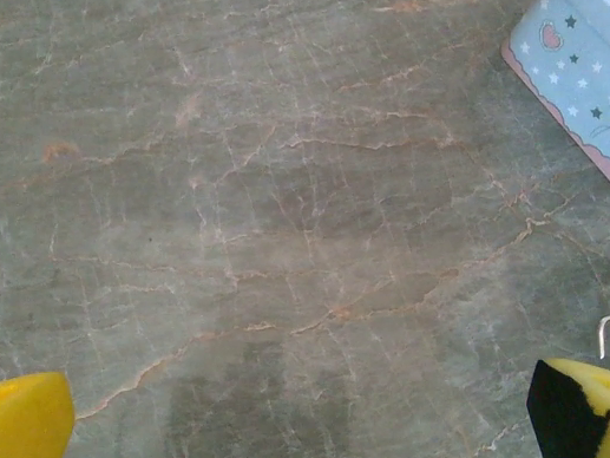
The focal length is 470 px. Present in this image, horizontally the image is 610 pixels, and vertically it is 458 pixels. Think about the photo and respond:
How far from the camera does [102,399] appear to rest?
8.69 inches

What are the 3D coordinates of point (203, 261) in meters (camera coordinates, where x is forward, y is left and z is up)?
(0.245, 0.054, -0.017)

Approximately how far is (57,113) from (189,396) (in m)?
0.17

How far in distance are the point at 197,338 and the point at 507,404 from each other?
161mm

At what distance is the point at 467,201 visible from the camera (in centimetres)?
27.0

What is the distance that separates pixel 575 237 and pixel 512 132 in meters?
0.07

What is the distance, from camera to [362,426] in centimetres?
23.0

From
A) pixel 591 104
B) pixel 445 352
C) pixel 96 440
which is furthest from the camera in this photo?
pixel 591 104

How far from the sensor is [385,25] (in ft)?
0.99

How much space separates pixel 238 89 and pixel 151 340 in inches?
5.97

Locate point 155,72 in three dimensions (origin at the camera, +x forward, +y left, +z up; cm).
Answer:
(27.4, 9.0, 9.4)

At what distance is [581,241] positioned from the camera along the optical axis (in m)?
0.27

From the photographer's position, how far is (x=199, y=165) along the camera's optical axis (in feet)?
0.85

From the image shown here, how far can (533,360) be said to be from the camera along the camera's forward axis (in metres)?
0.25

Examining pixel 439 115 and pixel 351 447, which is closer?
pixel 351 447

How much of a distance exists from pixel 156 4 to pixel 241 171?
0.423ft

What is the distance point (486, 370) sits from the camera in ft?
0.80

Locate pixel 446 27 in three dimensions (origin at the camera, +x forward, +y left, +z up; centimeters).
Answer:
(30.5, -9.4, 13.4)

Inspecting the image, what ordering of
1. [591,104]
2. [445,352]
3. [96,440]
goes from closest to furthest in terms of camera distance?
[96,440]
[445,352]
[591,104]

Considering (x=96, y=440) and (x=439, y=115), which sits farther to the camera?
(x=439, y=115)

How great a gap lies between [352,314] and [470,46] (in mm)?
194

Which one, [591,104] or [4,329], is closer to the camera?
[4,329]

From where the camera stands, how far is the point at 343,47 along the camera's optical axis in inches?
11.51
